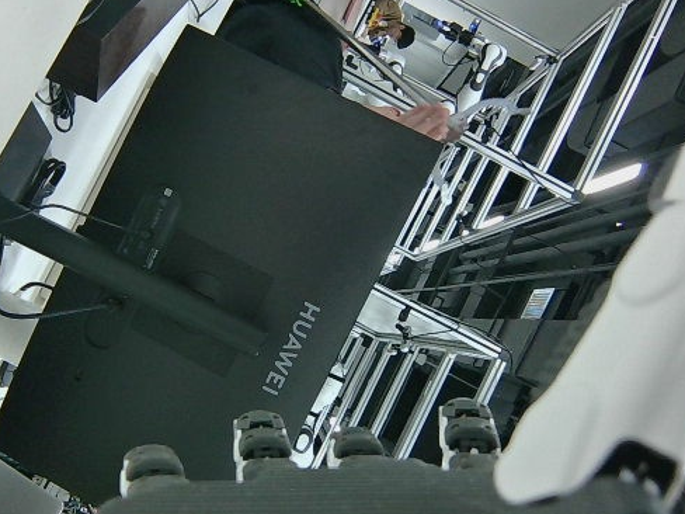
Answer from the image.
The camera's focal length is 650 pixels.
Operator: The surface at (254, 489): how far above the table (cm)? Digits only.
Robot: 24.7
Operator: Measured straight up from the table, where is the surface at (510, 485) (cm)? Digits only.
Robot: 27.4
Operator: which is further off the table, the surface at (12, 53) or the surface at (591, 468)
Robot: surface at (591, 468)
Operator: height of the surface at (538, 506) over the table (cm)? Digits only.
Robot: 27.6
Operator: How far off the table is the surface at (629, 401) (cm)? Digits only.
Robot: 27.8
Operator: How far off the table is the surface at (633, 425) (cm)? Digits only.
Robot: 27.9
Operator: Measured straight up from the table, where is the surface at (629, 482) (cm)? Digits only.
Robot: 28.1
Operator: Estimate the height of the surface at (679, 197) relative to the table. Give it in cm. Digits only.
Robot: 27.7
